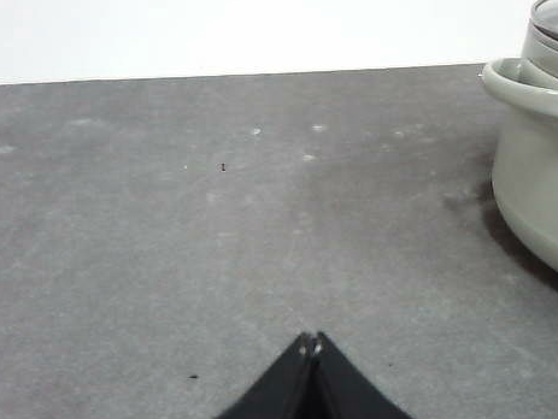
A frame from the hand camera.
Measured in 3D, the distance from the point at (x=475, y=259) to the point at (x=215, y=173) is 23.2cm.
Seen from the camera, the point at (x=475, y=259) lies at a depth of 35.1cm.
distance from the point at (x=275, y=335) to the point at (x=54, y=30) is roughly 57.3cm
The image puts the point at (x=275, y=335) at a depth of 30.1cm.
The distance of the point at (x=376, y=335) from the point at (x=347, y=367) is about 19.7cm.
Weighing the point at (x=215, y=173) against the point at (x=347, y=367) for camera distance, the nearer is the point at (x=347, y=367).
